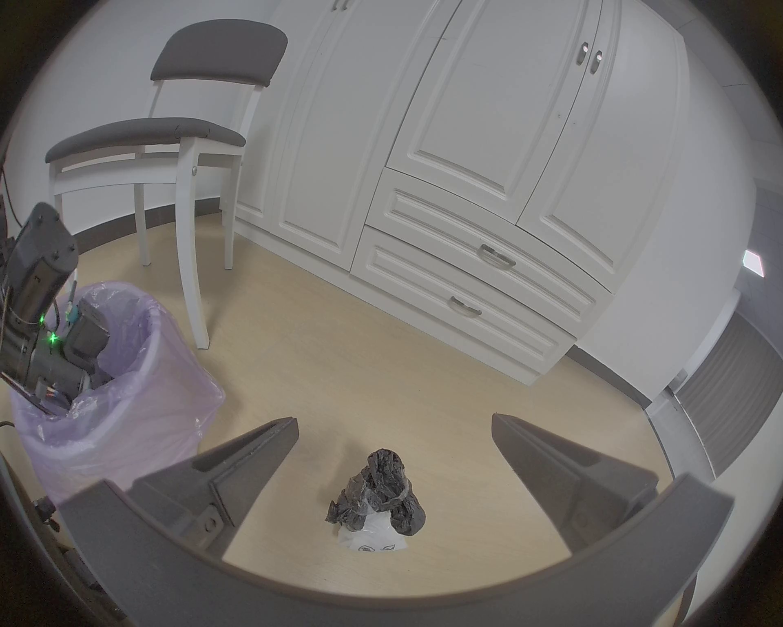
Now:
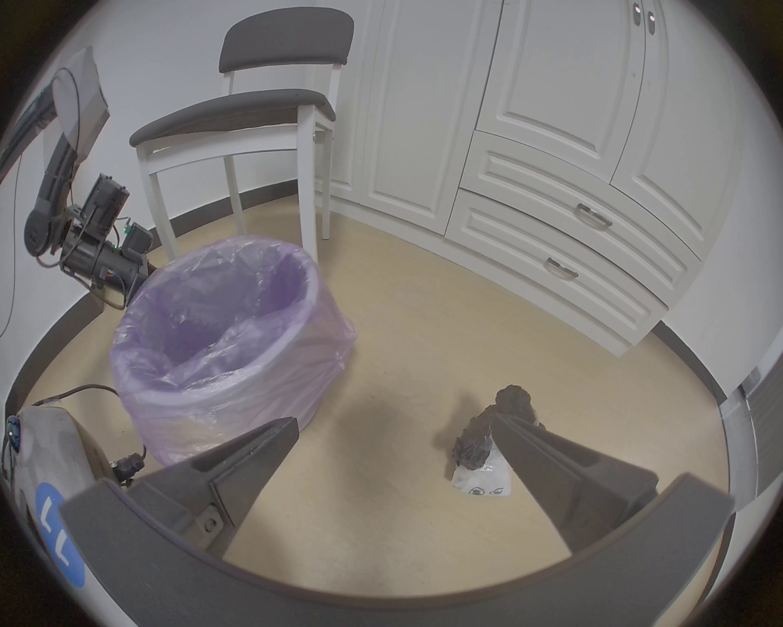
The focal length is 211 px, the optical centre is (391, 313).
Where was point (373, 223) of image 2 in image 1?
[282, 254]
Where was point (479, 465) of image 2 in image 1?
[358, 527]
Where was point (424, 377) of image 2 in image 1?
[310, 429]
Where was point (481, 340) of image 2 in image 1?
[378, 383]
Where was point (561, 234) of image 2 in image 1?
[464, 273]
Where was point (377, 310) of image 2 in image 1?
[267, 354]
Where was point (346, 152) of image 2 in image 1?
[261, 177]
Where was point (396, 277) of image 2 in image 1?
[294, 315]
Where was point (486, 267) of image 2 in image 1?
[391, 304]
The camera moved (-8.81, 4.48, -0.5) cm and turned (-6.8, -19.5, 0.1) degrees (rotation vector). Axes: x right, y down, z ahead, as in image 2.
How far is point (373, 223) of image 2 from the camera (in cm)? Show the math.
Match in image 1: (282, 254)
Lens distortion: too large to triangulate
Estimated depth ~ 88.2 cm
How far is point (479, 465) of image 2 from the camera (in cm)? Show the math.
Match in image 1: (358, 527)
Lens distortion: too large to triangulate
Estimated depth ~ 23.5 cm
